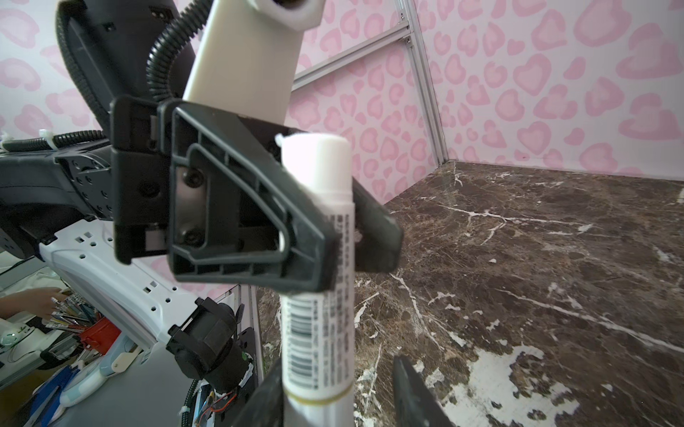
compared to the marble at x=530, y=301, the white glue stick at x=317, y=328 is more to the left in this shot.
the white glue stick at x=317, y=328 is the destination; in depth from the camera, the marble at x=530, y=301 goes closer
